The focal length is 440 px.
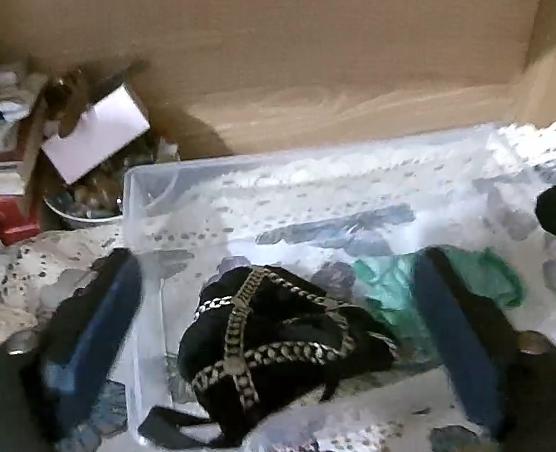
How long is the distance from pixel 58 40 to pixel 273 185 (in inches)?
8.02

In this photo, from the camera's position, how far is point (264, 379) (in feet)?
0.49

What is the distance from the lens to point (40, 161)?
0.27 meters

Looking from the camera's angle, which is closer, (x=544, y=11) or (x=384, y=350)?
(x=384, y=350)

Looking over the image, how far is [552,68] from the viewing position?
395mm

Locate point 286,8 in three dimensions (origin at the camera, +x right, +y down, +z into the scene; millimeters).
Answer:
(7, -173, 318)

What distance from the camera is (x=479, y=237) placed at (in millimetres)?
313

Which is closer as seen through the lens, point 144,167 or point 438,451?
point 438,451

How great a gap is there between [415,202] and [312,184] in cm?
8.5

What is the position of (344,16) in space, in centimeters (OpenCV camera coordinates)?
(5.8, -17.6, 33.8)

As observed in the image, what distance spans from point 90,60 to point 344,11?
21.4 centimetres

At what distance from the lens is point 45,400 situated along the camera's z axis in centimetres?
7.0

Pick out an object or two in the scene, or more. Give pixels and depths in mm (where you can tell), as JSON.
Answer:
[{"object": "green cloth", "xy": [385, 286], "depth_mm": 252}, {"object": "clear plastic bin", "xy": [165, 180]}]

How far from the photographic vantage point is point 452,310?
9.0 centimetres

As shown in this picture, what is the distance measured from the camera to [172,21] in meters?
0.30

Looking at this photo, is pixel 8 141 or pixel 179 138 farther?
pixel 179 138

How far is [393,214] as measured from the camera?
331mm

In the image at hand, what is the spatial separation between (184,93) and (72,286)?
0.18 m
